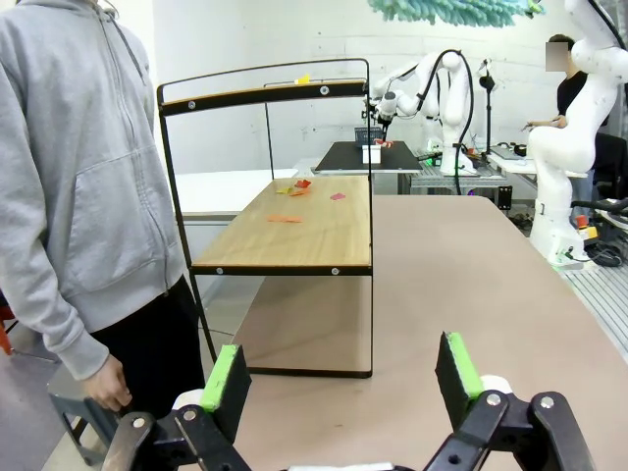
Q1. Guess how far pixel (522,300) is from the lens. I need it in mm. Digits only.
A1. 537

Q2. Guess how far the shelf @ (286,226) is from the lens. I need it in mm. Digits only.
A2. 469

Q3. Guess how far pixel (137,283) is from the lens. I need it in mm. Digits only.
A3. 561

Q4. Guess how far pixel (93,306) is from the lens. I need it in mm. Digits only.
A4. 485

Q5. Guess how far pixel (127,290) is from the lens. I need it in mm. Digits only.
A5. 540

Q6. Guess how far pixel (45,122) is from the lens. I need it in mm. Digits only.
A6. 360

